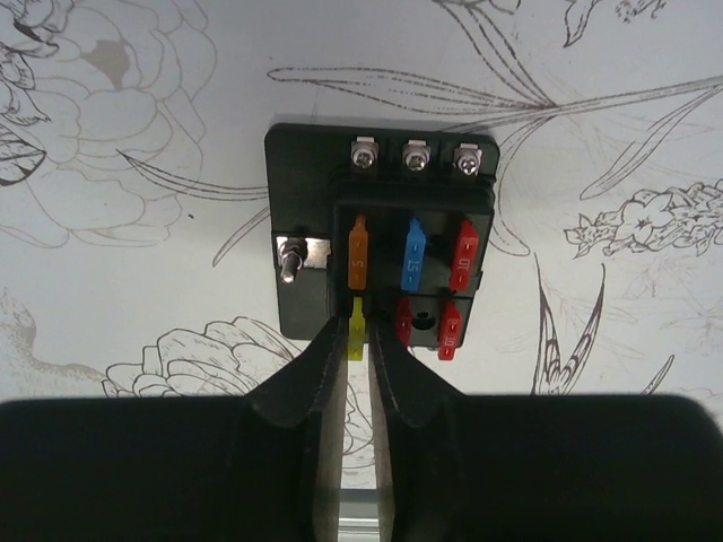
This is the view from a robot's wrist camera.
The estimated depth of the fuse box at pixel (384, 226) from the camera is 13.0 cm.
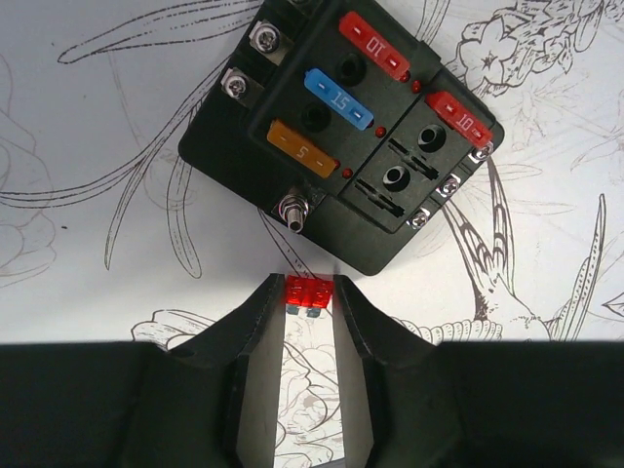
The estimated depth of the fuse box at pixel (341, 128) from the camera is 10.4 cm.
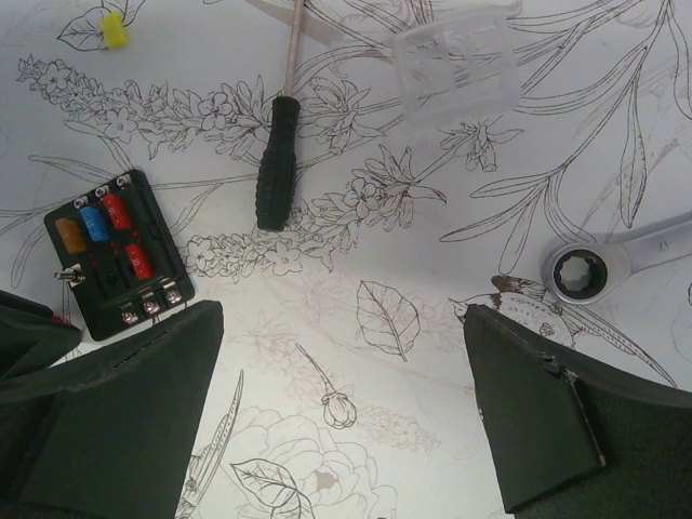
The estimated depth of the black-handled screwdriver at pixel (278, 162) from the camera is 22.9 cm.
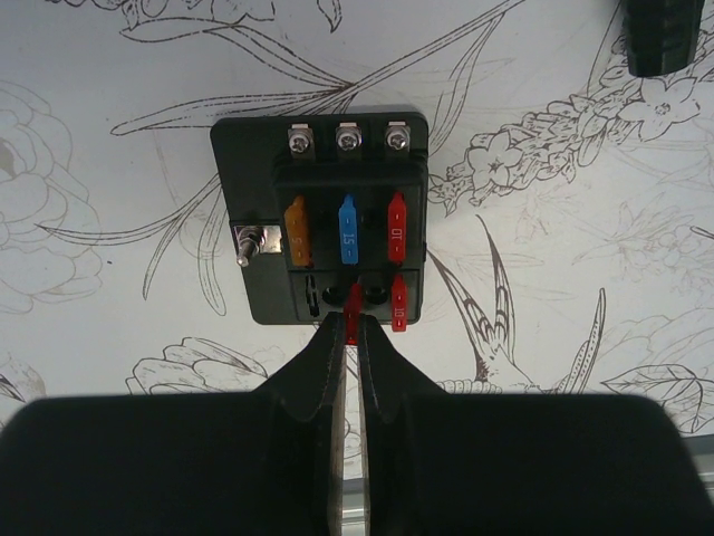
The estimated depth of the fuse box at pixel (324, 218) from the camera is 13.6 cm.
